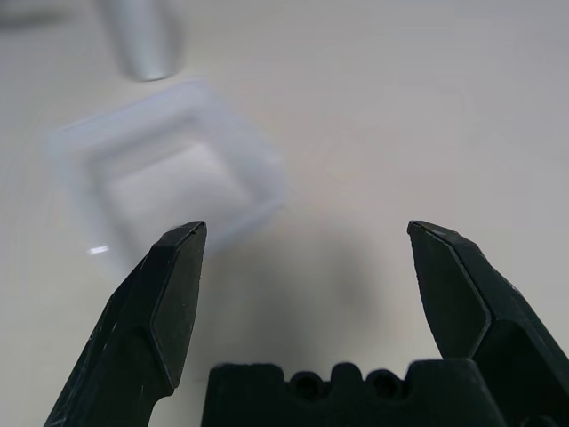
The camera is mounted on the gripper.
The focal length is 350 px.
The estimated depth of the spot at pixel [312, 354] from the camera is 6.5 inches.
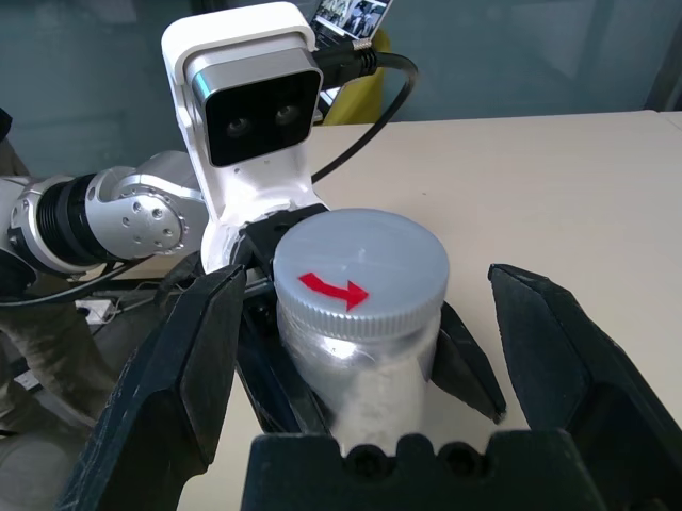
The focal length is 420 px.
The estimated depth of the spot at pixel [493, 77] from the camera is 46.9 inches.
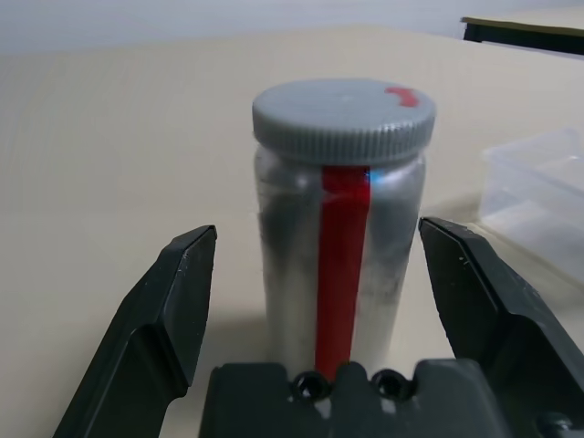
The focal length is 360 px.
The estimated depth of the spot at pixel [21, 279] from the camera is 7.8 inches.
